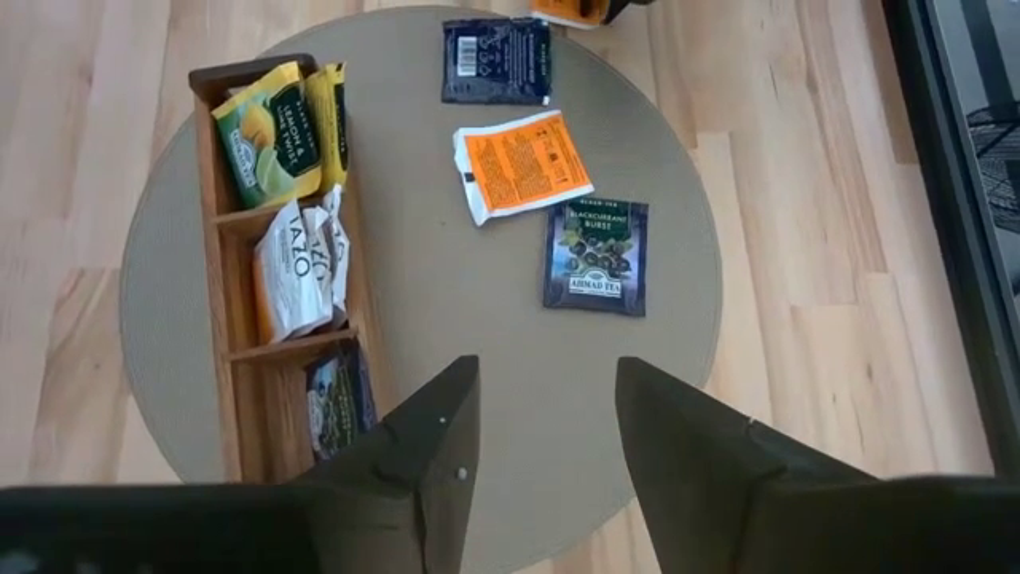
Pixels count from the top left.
> Ignore everything else; how wide is the dark blackcurrant packet at column 598, row 254?
Something like 63 millimetres.
> From where this photo was taken, how far away is the dark blue packet at column 496, row 59?
The camera is 358 millimetres from the dark blue packet at column 496, row 59.
> Kindly provide the distance between the dark blackcurrant packet at column 598, row 254 and the wooden tray at column 241, row 290.
Roughly 212 millimetres in a straight line.
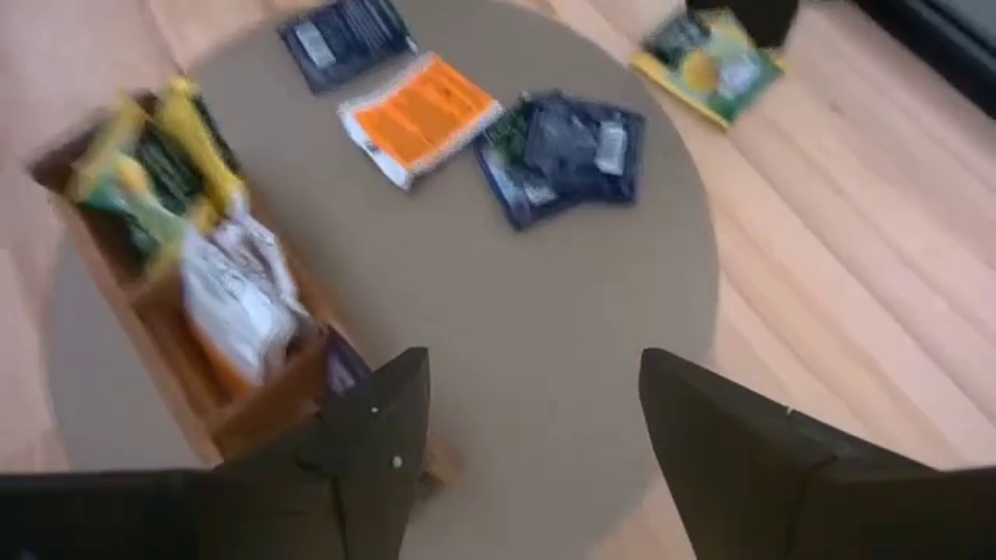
> Ignore everything else; how wide is the orange packet at column 422, row 112?
Something like 79 millimetres.
> From where this photo was taken, how far away is the orange packet at column 422, row 112?
The camera is 306 millimetres from the orange packet at column 422, row 112.
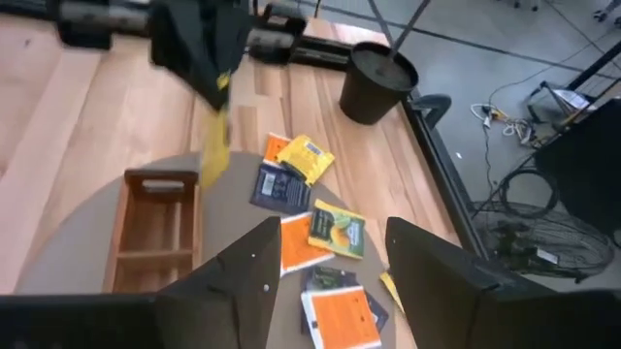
> Ignore everything else; how wide is the scattered packets at column 320, row 237?
Something like 74 millimetres.
> From where this photo was taken, how far away is the scattered packets at column 320, row 237?
The camera is 389 millimetres from the scattered packets at column 320, row 237.
